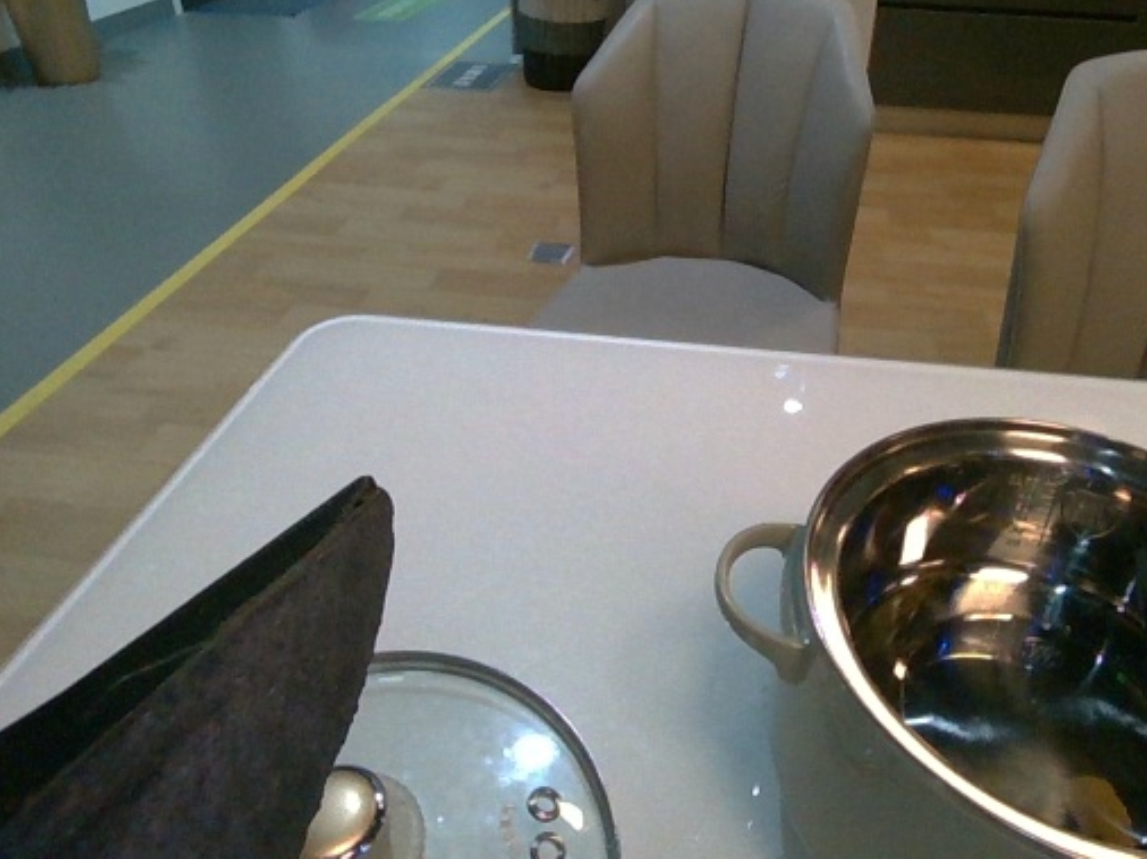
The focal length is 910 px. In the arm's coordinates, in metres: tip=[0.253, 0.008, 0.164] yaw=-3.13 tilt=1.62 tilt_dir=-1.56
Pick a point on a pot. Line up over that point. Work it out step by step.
Pot: at (1023, 631)
Where the gripper would land: below the image
Error right in the image ≈ 0.179 m
Error up in the image ≈ 0.261 m
Image right, in the arm's axes = (cos(yaw), sin(yaw)) = (cos(-3.13), sin(-3.13)) = (-1.000, -0.012)
Image up, in the arm's axes = (-sin(yaw), cos(yaw)) = (0.012, -1.000)
Move = error right × image right + error up × image up = 0.179 × (-1.000, -0.012) + 0.261 × (0.012, -1.000) = (-0.176, -0.263) m
Target = tip + move = (0.253, 0.008) + (-0.176, -0.263) = (0.077, -0.255) m
Distance to move = √((-0.176)² + (-0.263)²) = 0.316 m
Lined up before the move (within 0.02 m)? 0.316 ≥ 0.02, so no
